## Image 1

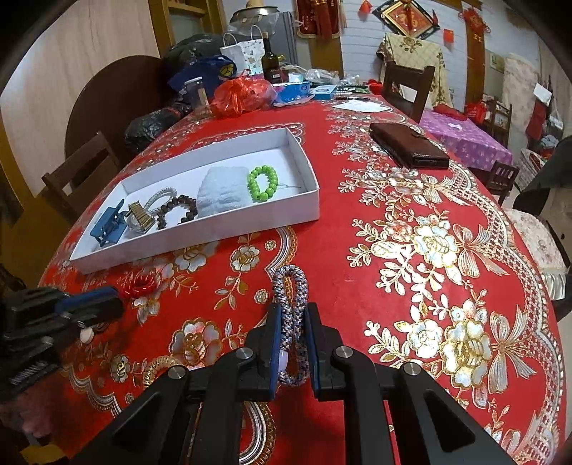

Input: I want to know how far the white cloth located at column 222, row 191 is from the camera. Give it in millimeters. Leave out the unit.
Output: 187
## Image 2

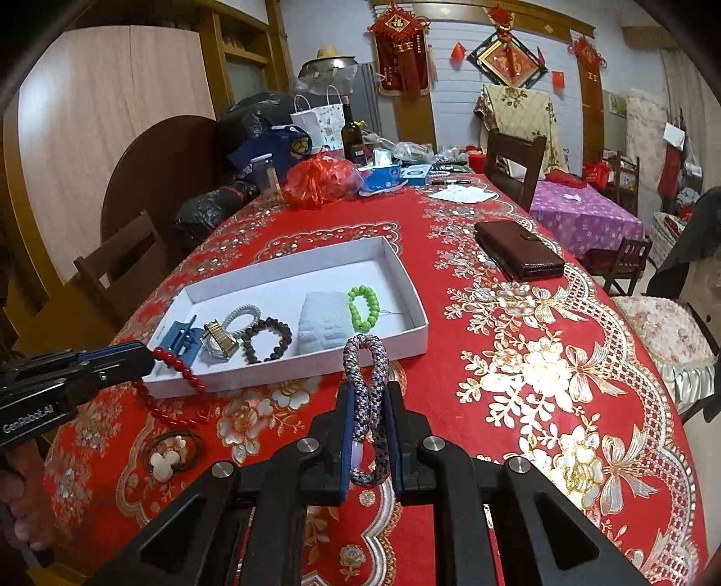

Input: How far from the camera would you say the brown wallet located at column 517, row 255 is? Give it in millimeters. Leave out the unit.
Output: 326
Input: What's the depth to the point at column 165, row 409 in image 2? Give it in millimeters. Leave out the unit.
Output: 242
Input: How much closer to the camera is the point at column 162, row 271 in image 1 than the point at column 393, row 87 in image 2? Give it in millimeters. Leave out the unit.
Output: 1694
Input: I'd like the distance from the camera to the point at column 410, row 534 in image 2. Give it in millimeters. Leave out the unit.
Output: 135
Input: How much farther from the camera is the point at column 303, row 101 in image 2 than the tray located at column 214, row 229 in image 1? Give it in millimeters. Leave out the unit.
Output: 1302
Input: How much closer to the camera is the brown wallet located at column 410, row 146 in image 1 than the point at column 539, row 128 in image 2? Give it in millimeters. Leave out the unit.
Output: 1572
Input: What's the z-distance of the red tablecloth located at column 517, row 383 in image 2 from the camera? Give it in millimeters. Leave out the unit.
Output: 206
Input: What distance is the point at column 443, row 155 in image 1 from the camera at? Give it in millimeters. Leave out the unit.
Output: 248
